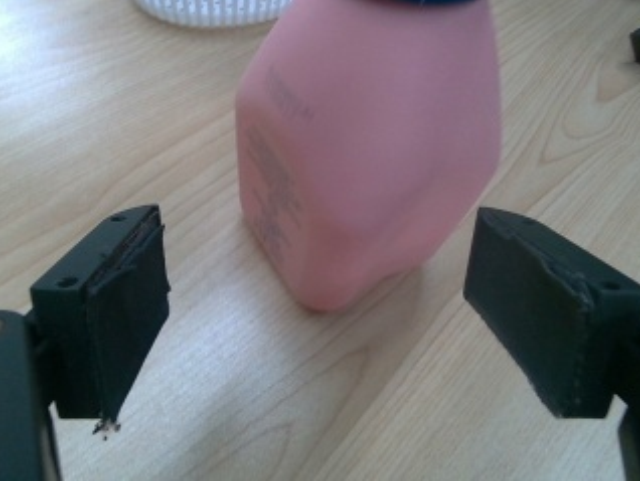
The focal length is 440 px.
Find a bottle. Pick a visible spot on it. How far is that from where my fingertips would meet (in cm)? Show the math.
Where the fingertips would meet: at (328, 247), depth: about 11.2 cm
Bottle: at (369, 95), depth: about 9.9 cm
Forward = object depth - fingertip depth = 9.9 - 11.2 = -1.3 cm
Right of the fingertips: about 0.8 cm
Down from the fingertips: about -3.5 cm
Distance = sqrt(forward^2 + right^2 + down^2) = sqrt((-1.3)^2 + 0.8^2 + (-3.5)^2) = 3.8 cm
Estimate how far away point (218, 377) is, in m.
0.15
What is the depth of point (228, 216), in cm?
19.1
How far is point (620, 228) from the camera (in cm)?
20.3
